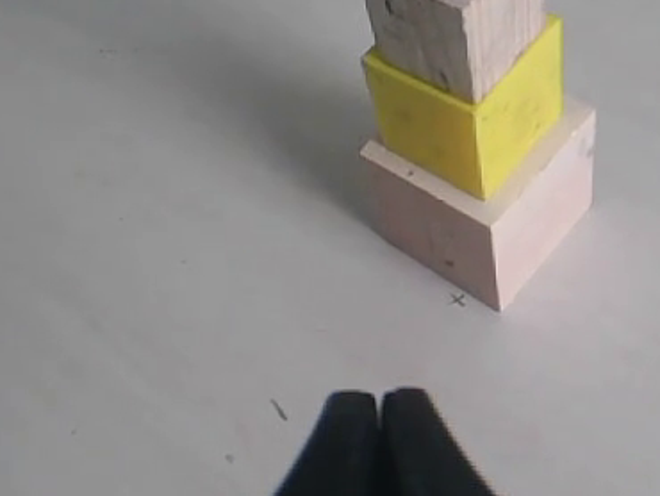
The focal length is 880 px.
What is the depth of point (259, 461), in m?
0.429
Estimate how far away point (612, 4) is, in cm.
56.6
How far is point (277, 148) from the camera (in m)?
0.540
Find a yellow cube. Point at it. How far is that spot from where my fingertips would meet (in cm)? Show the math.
Where the fingertips would meet: at (380, 456), depth ≈ 12.0 cm
Yellow cube: at (468, 143), depth ≈ 36.5 cm
Ahead = object depth - fingertip depth = 36.5 - 12.0 = 24.5 cm
Right of the fingertips ≈ 4.0 cm
Down from the fingertips ≈ -6.1 cm
Straight-line distance = sqrt(ahead^2 + right^2 + down^2) = sqrt(24.5^2 + 4.0^2 + (-6.1)^2) = 25.6 cm
